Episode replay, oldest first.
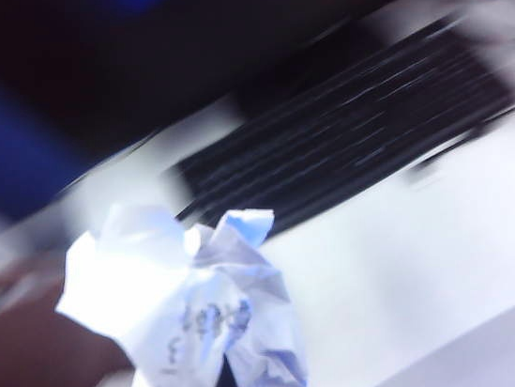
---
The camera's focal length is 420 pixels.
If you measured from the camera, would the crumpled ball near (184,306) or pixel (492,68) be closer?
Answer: crumpled ball near (184,306)
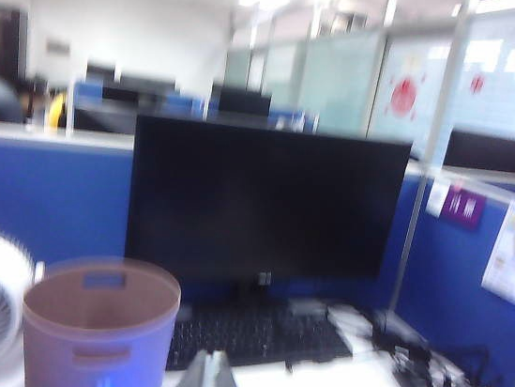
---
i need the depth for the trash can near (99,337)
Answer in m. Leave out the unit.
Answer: 0.489
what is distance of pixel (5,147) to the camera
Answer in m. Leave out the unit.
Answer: 0.850
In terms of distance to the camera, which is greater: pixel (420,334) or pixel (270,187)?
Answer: pixel (420,334)
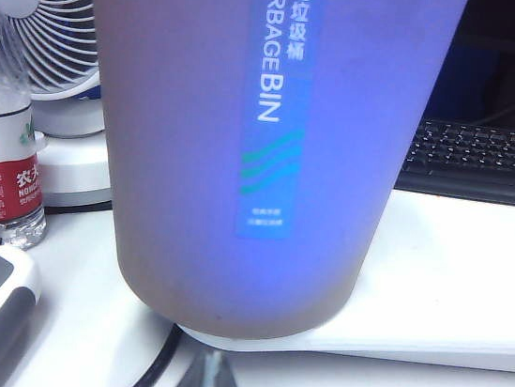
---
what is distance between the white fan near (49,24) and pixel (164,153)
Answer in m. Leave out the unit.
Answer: 0.261
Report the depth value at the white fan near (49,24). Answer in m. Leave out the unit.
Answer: 0.362
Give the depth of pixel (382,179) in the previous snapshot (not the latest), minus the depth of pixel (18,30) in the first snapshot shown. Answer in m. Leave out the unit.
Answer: 0.678
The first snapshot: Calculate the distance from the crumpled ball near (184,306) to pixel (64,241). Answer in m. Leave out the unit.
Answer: 0.611
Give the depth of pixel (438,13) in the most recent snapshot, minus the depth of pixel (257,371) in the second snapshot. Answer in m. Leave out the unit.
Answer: -0.715
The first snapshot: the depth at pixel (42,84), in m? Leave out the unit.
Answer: 0.358
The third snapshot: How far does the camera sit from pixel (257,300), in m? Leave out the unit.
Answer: 0.215
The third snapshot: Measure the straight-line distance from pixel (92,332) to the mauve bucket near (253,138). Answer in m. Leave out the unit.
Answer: 0.198
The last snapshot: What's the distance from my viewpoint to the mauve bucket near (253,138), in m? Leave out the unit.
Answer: 0.168
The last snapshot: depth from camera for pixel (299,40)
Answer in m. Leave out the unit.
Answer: 0.147
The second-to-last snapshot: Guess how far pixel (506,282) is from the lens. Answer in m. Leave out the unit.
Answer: 0.970
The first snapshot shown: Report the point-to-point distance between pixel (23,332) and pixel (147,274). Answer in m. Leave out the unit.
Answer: 0.301
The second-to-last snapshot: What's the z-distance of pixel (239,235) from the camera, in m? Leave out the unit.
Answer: 0.904
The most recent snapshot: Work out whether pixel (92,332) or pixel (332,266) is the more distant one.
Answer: pixel (92,332)
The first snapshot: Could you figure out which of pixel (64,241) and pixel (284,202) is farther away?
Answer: pixel (64,241)
